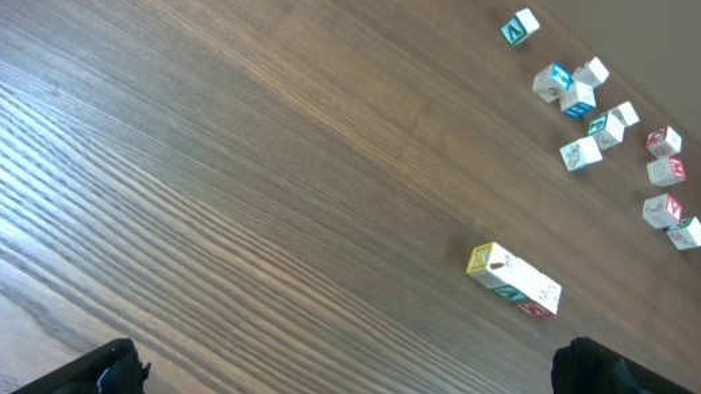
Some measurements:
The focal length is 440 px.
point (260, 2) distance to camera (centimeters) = 41
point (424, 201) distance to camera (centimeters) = 42
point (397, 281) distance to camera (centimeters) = 38
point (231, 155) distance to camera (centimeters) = 35
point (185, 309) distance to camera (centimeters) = 30
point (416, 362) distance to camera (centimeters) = 37
